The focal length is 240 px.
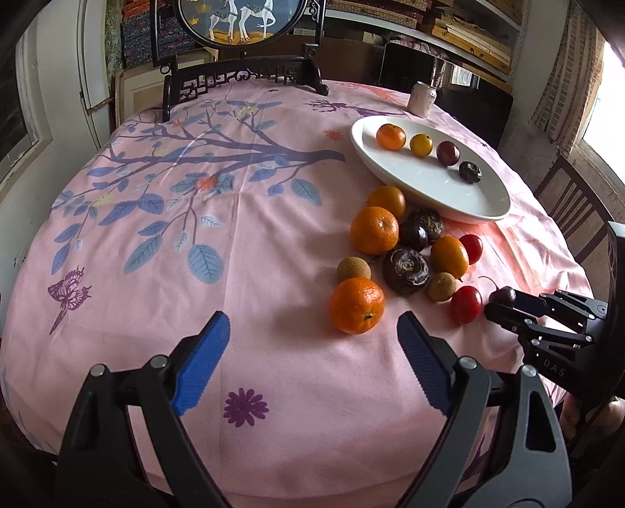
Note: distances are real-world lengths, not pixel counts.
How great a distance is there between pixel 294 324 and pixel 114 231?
207mm

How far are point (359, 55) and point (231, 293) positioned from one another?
4.292 ft

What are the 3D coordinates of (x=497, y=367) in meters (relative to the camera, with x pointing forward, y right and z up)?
(0.140, 0.158, -0.102)

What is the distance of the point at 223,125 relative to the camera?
34.1 centimetres

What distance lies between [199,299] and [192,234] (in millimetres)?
66

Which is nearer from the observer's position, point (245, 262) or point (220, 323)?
point (220, 323)

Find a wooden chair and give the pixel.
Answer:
(574, 203)

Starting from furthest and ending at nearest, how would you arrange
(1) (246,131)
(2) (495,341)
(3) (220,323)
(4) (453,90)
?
(4) (453,90) → (1) (246,131) → (2) (495,341) → (3) (220,323)

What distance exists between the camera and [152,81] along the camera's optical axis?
2.743 ft

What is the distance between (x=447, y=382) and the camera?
0.062m

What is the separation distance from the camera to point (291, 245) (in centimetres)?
20.0

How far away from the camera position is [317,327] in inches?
6.23

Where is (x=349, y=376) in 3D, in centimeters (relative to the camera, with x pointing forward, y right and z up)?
(13.7, 2.3, -8.2)

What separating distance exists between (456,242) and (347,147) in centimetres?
20.4

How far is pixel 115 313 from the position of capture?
0.444 feet

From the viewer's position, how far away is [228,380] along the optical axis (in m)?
0.126

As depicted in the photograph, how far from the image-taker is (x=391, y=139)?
1.000ft

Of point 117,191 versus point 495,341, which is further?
point 117,191
